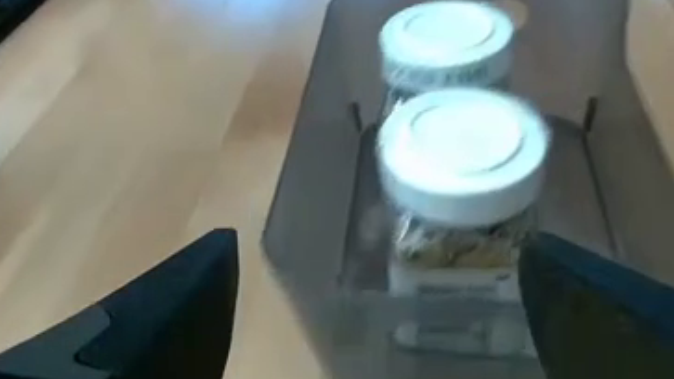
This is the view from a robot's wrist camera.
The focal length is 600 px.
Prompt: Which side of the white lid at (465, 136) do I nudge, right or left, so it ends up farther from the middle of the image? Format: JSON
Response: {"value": "left"}

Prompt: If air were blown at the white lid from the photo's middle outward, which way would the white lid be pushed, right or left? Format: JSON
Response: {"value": "right"}

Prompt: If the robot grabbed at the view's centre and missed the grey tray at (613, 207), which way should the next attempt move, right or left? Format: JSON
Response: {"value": "right"}

